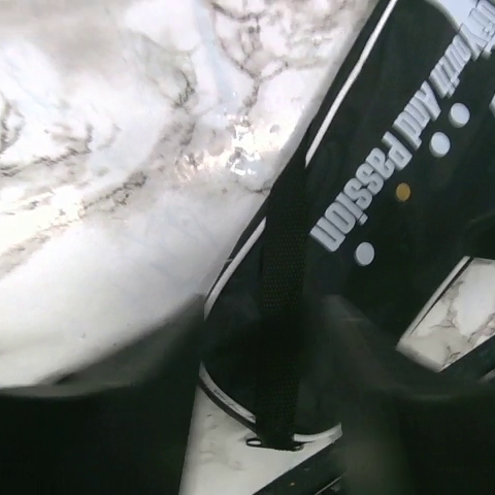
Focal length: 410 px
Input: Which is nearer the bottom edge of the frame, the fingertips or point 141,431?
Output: Point 141,431.
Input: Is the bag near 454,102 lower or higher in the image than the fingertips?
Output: Higher.
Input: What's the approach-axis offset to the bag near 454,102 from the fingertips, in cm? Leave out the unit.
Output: 12.6
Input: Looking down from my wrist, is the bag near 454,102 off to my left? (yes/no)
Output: No.
